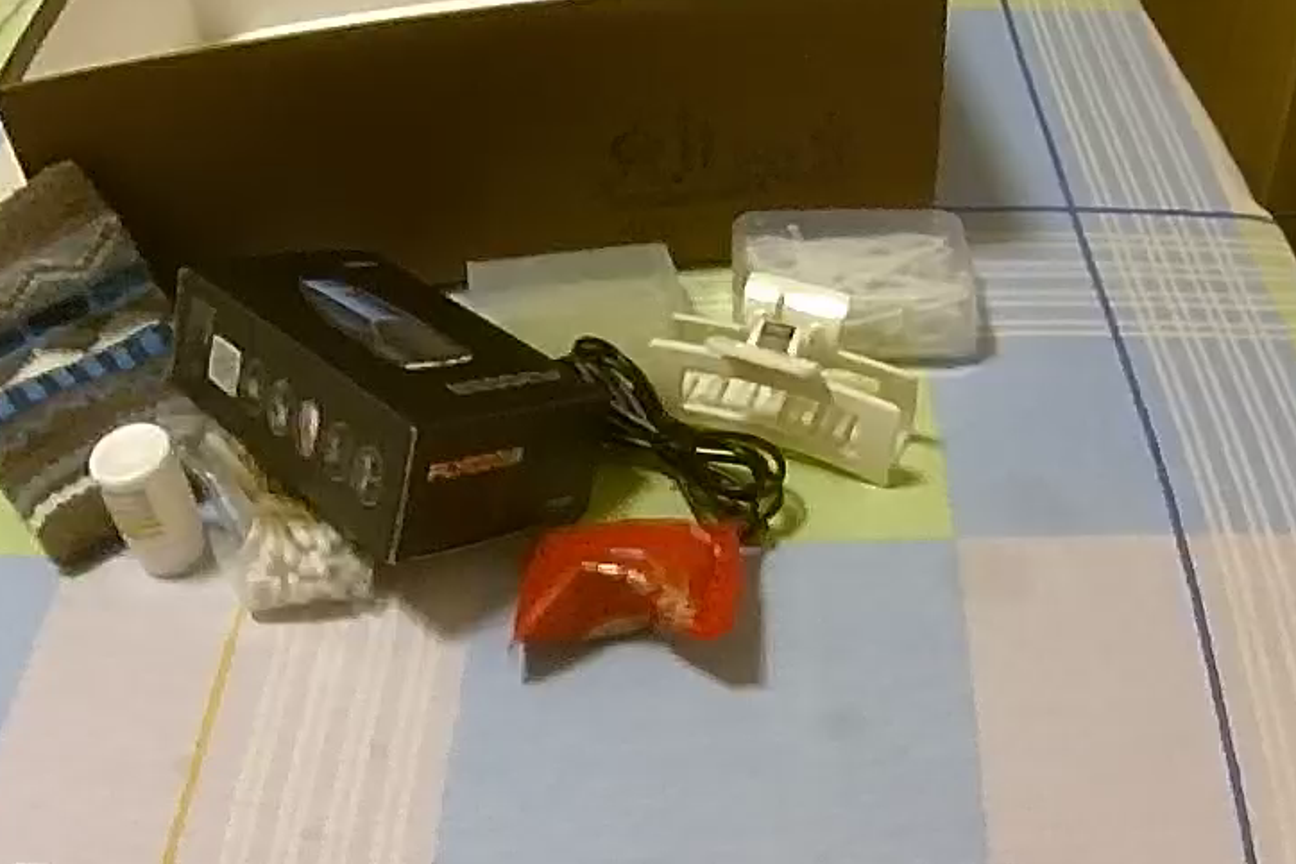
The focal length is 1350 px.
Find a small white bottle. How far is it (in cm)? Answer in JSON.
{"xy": [149, 498], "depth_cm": 40.5}
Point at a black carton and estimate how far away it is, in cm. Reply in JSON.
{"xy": [382, 396], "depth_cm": 36.5}
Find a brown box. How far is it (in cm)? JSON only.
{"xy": [484, 129], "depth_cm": 45.0}
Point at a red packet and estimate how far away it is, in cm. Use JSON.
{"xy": [623, 576], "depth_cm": 36.9}
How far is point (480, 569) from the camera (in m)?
0.414
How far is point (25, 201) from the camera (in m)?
0.453
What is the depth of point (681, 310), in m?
0.457
